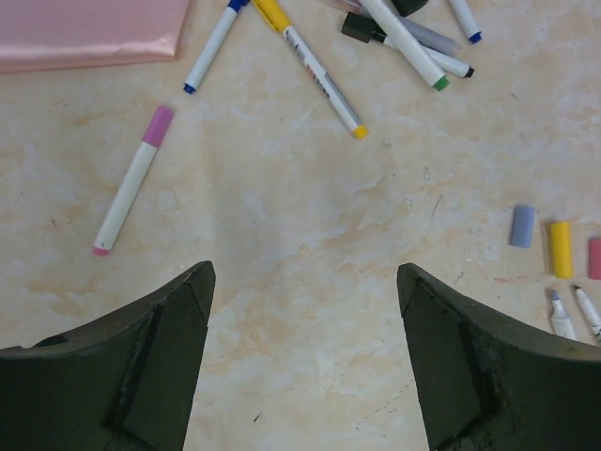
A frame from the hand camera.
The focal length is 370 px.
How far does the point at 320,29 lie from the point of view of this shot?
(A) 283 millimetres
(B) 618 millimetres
A
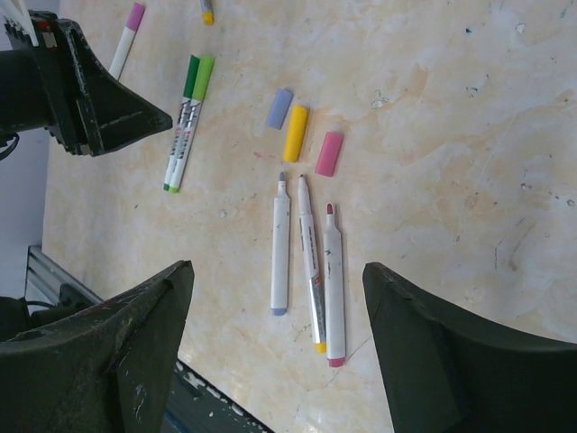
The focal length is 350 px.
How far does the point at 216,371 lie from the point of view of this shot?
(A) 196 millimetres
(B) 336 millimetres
B
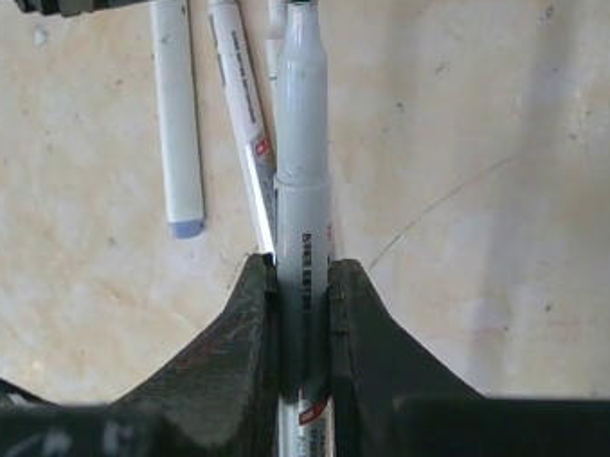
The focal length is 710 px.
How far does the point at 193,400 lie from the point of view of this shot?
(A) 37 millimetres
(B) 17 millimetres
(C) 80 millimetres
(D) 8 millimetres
C
